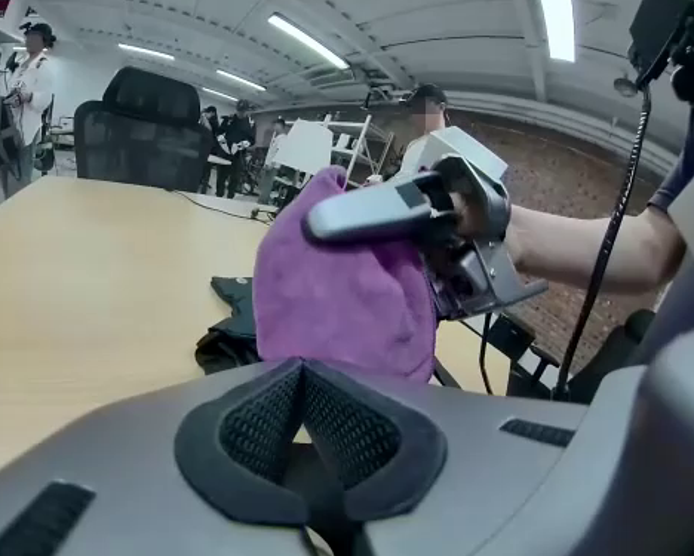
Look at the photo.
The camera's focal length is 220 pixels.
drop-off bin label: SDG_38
1. Tell me which of the cloth at pixel column 346, row 298 and the spot at pixel column 426, row 272 sits nearer to the lens.
The cloth at pixel column 346, row 298 is nearer the lens.
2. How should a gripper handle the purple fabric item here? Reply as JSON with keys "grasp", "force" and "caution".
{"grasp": "pinch a fold or edge of the fabric", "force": "light to moderate, just enough to stop it slipping", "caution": "keep loose fabric from snagging in the jaws"}
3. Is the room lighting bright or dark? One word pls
Bright
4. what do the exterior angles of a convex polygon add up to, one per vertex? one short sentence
They always add up to 360 degrees.
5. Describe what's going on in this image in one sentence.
An arm with a grey gripper device holds up a purple cloth over a light wood table, with dark fabric on the table and people and a mesh-backed chair in the background of a workshop-like room.
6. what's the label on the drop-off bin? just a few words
SDG_38
